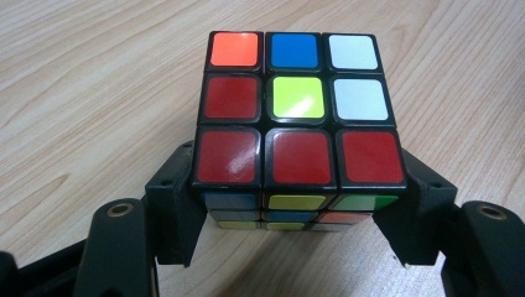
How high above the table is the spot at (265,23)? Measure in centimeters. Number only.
0.0
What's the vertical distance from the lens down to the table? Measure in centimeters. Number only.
12.0
